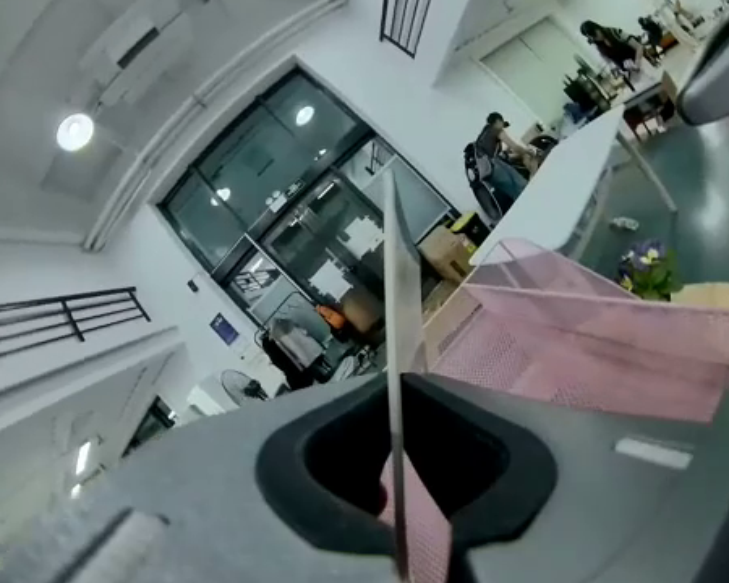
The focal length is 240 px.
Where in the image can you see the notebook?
(392, 329)

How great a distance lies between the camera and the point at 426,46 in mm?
2372

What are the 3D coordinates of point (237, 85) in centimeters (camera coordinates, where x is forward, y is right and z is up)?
(295.8, -221.2, 326.9)

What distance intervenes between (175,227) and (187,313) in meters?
1.48

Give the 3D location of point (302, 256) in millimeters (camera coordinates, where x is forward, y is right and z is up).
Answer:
(3616, -942, 510)

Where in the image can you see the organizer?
[608,347]

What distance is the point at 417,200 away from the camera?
357.7 cm

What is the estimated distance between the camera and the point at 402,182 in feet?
11.61

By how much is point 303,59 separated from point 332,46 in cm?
54.7

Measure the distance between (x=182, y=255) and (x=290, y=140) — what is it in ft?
8.18

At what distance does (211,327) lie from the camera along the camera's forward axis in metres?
3.48

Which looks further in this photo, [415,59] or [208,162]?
[208,162]

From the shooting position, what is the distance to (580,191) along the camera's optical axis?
0.60m

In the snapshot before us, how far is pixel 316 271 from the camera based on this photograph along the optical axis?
143.43 inches

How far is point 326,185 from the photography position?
11.455 ft

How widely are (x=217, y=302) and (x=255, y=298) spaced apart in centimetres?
56.2

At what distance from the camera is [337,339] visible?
3.38 meters
